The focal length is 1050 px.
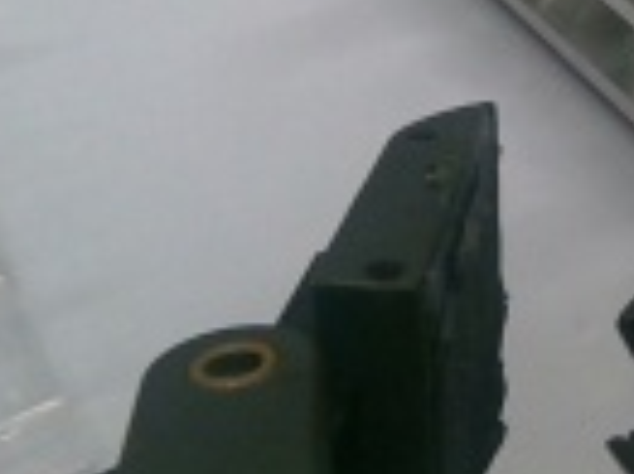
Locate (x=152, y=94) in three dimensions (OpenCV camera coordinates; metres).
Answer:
(-0.044, -0.041, 0.317)

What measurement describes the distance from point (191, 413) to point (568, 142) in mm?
240

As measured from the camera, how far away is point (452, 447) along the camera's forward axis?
8.4 centimetres

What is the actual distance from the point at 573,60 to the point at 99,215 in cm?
13.7

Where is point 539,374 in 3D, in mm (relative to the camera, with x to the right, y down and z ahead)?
(53, 33, 248)

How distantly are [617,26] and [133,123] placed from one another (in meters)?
0.14

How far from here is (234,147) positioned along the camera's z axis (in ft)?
0.99

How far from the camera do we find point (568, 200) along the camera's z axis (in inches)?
11.14

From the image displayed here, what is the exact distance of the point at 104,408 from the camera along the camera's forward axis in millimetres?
252

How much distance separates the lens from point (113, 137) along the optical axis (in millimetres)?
306

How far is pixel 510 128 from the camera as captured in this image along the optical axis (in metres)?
0.30

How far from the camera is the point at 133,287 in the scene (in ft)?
0.90

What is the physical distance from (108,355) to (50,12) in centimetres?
12.8

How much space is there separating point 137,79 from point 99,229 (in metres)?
0.06

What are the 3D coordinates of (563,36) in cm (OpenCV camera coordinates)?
(7.3, -6.0, 30.5)

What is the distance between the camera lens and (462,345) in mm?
86

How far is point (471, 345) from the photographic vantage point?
0.290 feet
